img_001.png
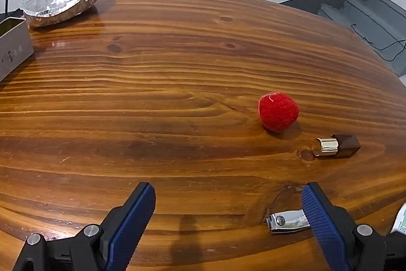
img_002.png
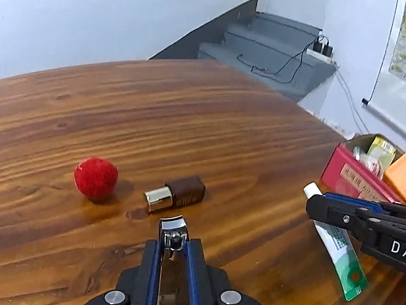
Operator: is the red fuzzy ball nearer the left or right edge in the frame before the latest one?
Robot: right
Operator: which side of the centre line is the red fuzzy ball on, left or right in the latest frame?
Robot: left
